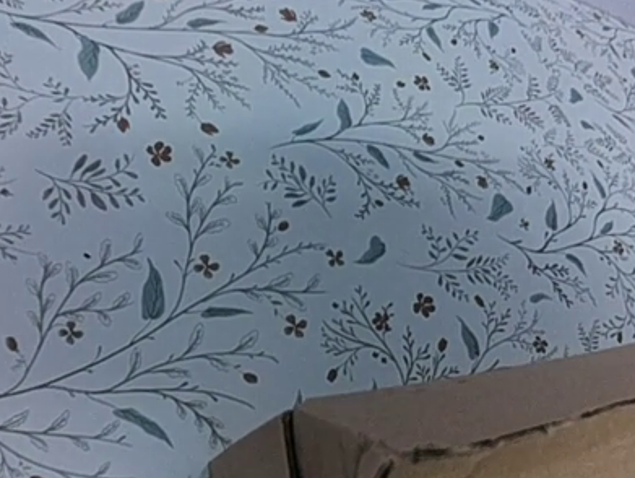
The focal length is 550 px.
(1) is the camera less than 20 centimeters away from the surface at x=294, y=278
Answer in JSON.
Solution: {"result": false}
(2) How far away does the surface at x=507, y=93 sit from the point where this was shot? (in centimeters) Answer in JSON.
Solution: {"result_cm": 50.0}
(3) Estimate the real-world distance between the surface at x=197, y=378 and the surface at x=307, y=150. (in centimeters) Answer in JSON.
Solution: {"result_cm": 17.3}
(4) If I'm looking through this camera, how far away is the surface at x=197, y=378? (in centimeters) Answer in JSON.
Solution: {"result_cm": 29.0}
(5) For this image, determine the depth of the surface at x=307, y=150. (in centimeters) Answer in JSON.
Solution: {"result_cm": 38.0}
